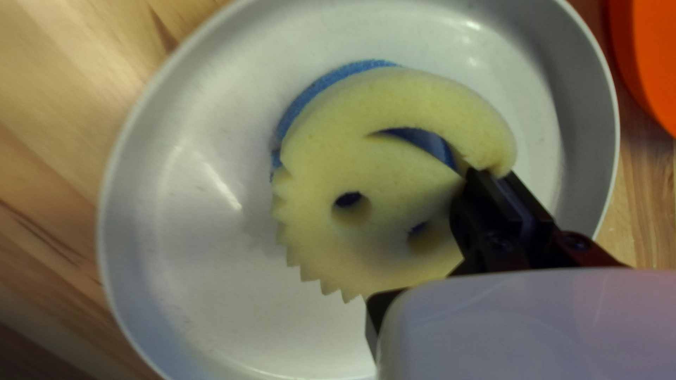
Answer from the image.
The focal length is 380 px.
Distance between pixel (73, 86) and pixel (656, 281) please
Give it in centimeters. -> 18.5 cm
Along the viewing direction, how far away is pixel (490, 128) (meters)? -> 0.134 m
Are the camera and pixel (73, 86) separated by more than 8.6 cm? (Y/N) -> Y
